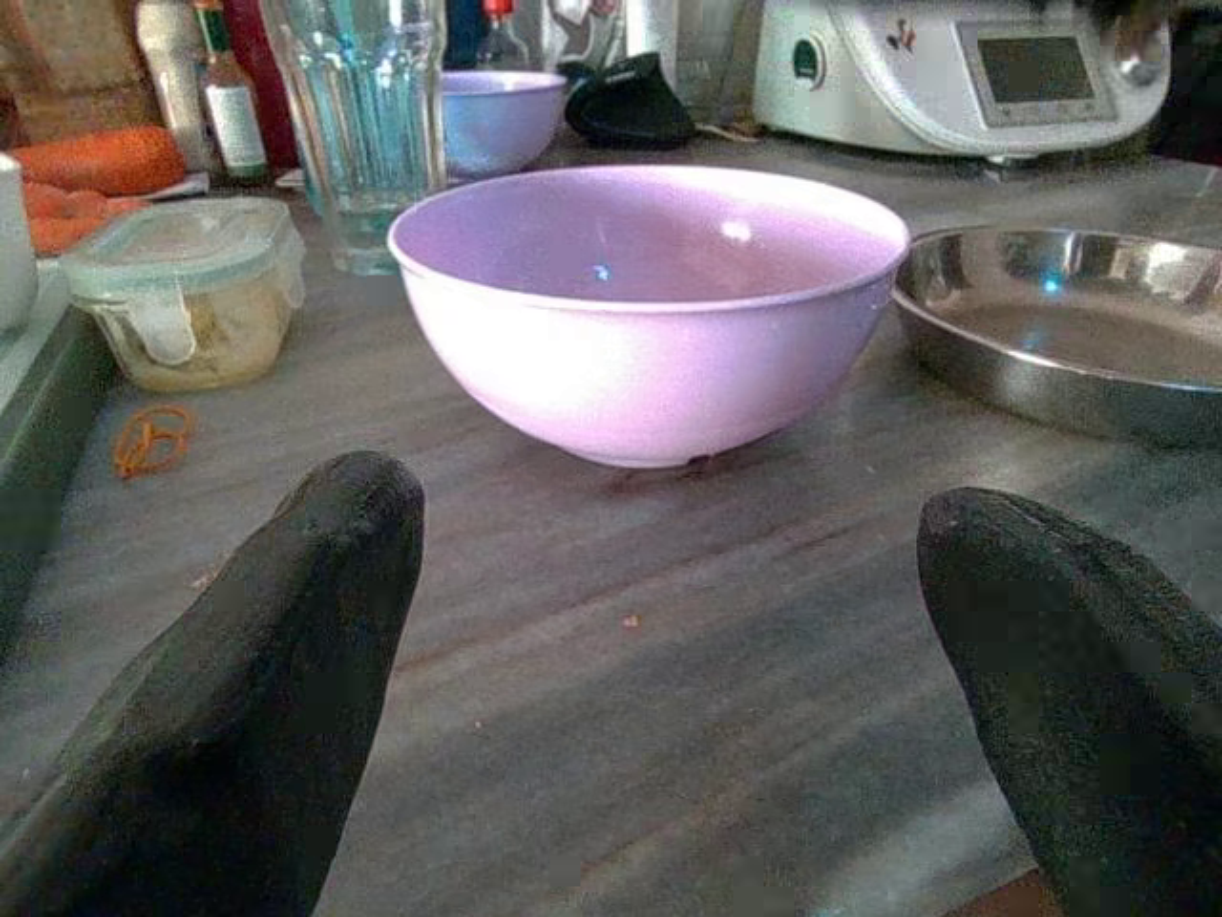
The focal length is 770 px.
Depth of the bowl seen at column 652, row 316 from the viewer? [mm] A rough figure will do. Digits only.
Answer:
163
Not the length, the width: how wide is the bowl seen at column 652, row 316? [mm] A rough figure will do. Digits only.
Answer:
116
